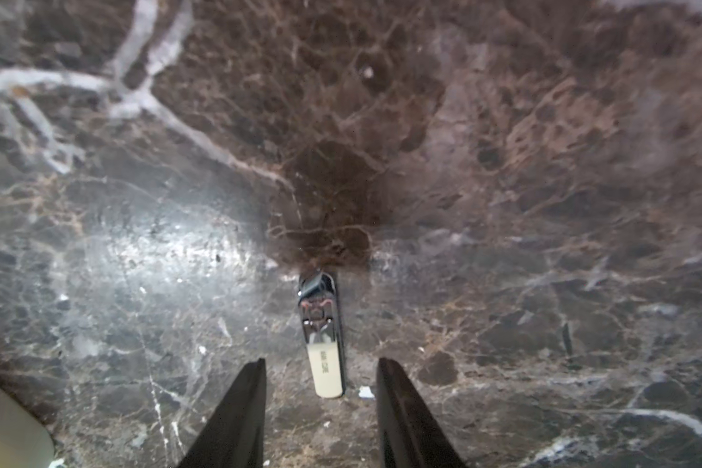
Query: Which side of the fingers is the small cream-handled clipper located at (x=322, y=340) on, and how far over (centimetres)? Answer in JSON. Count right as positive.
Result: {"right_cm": 0.1}
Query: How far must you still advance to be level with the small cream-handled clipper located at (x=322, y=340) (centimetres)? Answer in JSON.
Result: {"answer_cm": 1.0}
